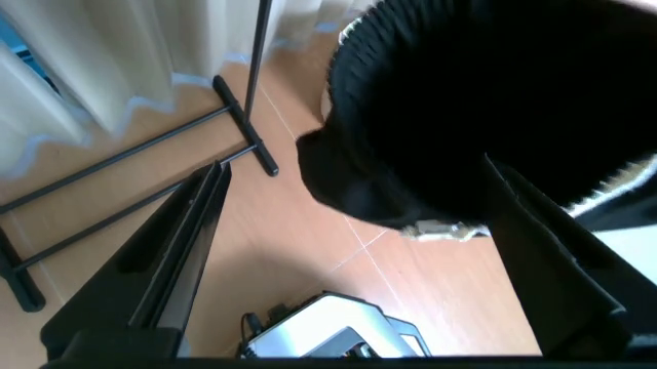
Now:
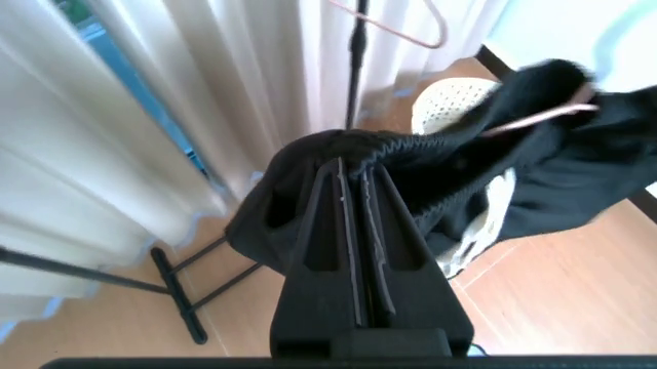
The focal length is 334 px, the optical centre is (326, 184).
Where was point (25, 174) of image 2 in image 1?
out of view
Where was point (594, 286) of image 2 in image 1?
[480, 247]
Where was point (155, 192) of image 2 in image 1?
out of view
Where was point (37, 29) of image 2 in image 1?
out of view
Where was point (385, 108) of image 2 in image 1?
[304, 40]
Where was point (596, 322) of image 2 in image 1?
[477, 279]
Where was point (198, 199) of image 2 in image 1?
[34, 115]
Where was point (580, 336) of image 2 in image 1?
[462, 293]
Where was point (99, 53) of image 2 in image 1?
out of view
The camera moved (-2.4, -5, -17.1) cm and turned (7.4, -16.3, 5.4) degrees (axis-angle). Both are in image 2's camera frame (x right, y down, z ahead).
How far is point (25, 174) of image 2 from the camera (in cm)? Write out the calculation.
Match in image 1: out of view, so can't triangulate
Depth ≈ 68.9 cm
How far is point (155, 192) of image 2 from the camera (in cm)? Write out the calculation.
Match in image 1: out of view, so can't triangulate
Depth ≈ 102.7 cm
